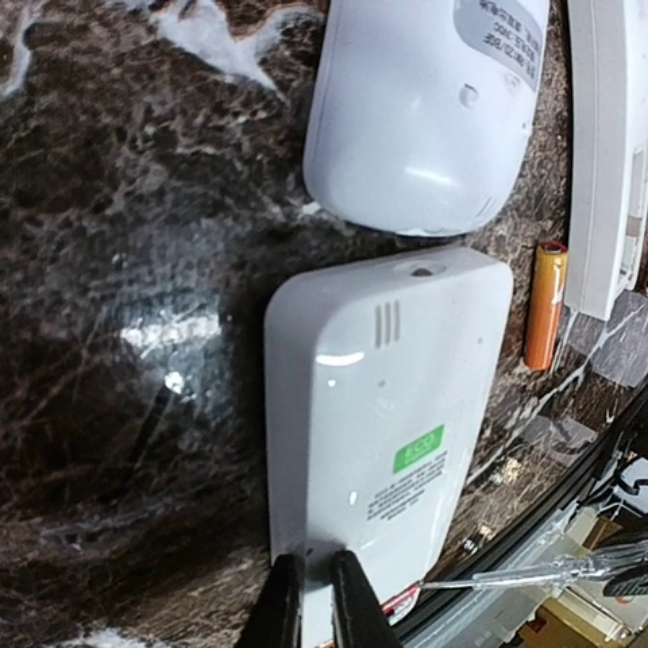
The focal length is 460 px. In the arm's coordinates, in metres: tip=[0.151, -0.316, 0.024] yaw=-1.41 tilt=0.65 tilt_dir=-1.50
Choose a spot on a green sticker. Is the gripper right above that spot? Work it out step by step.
Green sticker: at (427, 444)
Going straight down, the gripper lands at: (278, 531)
Offset right in the picture ≈ 0.027 m
Offset up in the picture ≈ 0.024 m
Picture right, in the arm's axes = (cos(yaw), sin(yaw)) = (cos(-1.41), sin(-1.41)) = (0.160, -0.987)
Picture up, in the arm's axes = (-sin(yaw), cos(yaw)) = (0.987, 0.160)
Move = offset right × picture right + offset up × picture up = 0.027 × (0.160, -0.987) + 0.024 × (0.987, 0.160) = (0.028, -0.023) m
Goal = tip + move = (0.151, -0.316) + (0.028, -0.023) = (0.179, -0.339) m
Distance to move = √(0.028² + (-0.023)²) = 0.036 m
Lined up (within 0.02 m)? 0.036 ≥ 0.02, so no
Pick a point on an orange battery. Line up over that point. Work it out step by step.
Orange battery: at (550, 273)
Going straight down, the gripper lands at: (278, 531)
Offset right in the picture ≈ 0.094 m
Offset up in the picture ≈ 0.046 m
Picture right, in the arm's axes = (cos(yaw), sin(yaw)) = (cos(-1.41), sin(-1.41)) = (0.160, -0.987)
Picture up, in the arm's axes = (-sin(yaw), cos(yaw)) = (0.987, 0.160)
Move = offset right × picture right + offset up × picture up = 0.094 × (0.160, -0.987) + 0.046 × (0.987, 0.160) = (0.060, -0.085) m
Goal = tip + move = (0.151, -0.316) + (0.060, -0.085) = (0.211, -0.401) m
Distance to move = √(0.060² + (-0.085)²) = 0.104 m
Lined up before moving (within 0.02 m)? 0.104 ≥ 0.02, so no
